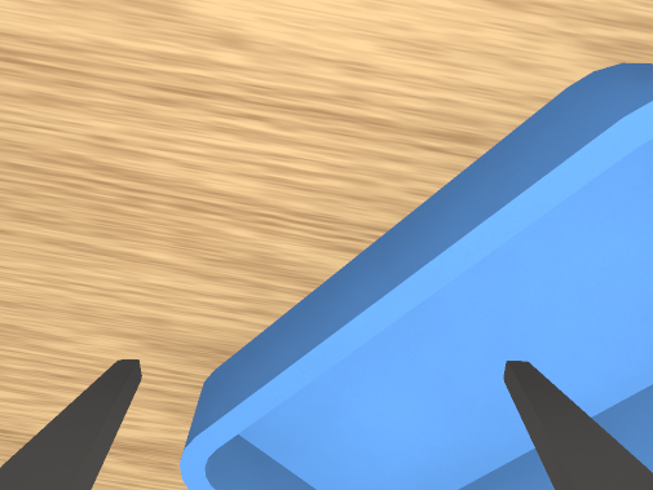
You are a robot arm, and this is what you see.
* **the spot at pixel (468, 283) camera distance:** 15.2 centimetres.
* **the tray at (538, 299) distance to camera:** 15.5 centimetres.
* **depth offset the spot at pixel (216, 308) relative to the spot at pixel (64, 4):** 4.1 centimetres.
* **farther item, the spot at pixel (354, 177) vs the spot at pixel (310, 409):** The spot at pixel (310, 409).
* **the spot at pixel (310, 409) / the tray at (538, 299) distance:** 8.0 centimetres.
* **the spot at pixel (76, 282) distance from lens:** 15.7 centimetres.
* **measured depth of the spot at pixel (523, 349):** 16.4 centimetres.
